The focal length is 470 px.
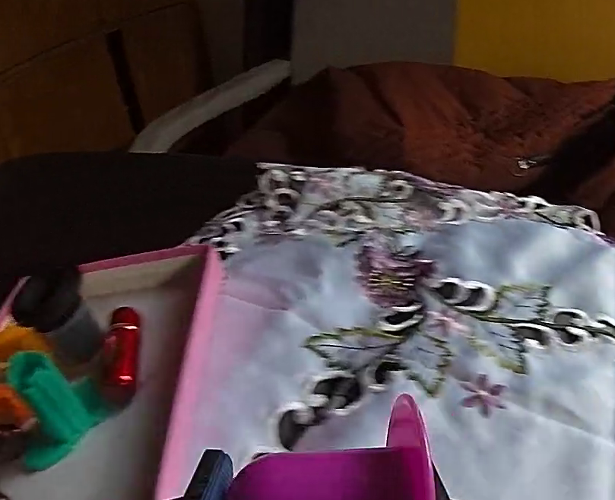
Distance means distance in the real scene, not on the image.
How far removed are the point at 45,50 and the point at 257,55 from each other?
53.6 cm

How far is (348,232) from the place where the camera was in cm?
38.7

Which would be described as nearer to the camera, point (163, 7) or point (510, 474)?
point (510, 474)

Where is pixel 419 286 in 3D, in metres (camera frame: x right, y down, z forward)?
(0.080, 0.025, 0.329)

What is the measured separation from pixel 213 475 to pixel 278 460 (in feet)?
0.05

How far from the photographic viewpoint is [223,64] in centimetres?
146.6

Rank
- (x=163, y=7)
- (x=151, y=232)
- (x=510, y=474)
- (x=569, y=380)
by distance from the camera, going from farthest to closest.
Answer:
(x=163, y=7), (x=151, y=232), (x=569, y=380), (x=510, y=474)

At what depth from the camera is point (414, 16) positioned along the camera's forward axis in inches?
32.88

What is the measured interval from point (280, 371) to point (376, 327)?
71 millimetres

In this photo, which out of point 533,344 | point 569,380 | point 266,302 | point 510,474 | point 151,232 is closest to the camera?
point 510,474

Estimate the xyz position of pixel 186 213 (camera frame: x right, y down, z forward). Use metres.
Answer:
(-0.121, -0.039, 0.460)

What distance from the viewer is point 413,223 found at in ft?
1.30

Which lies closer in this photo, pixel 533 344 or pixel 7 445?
pixel 7 445

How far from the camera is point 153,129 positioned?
773 millimetres

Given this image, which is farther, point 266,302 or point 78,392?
point 266,302

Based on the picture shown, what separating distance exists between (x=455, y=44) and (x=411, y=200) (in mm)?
576

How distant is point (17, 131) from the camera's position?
940 millimetres

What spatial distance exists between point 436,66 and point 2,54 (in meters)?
0.93

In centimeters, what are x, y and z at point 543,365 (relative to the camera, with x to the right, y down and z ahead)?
(14.7, 6.7, 25.7)

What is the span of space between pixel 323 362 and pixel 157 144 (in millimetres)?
590

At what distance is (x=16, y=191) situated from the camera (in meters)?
0.63

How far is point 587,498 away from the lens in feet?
0.61

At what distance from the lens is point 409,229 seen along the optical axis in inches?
15.40
